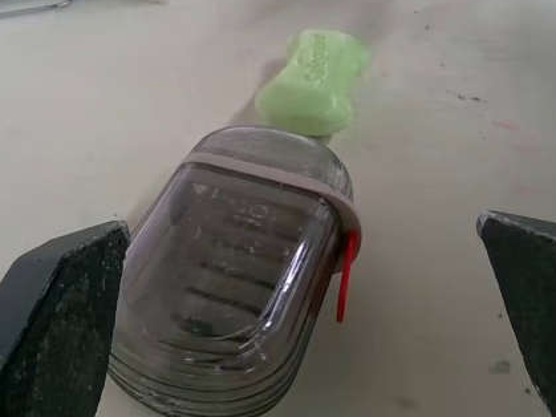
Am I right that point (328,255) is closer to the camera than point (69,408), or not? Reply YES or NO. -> NO
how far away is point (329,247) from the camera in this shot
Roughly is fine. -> 169 millimetres
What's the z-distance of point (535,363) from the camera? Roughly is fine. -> 87 millimetres
